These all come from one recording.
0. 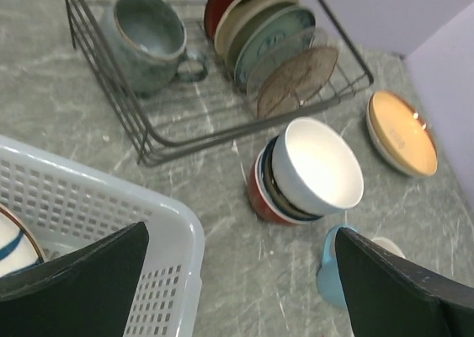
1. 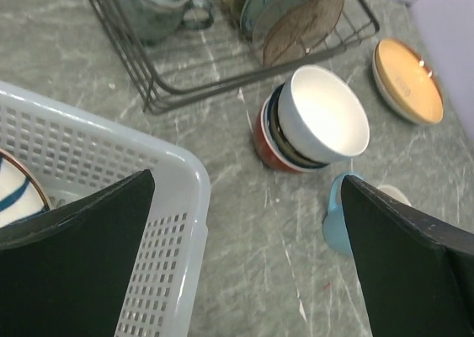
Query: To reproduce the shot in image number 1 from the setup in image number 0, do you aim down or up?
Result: down
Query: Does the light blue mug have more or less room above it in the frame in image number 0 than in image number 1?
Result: more
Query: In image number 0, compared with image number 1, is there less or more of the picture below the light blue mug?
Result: less
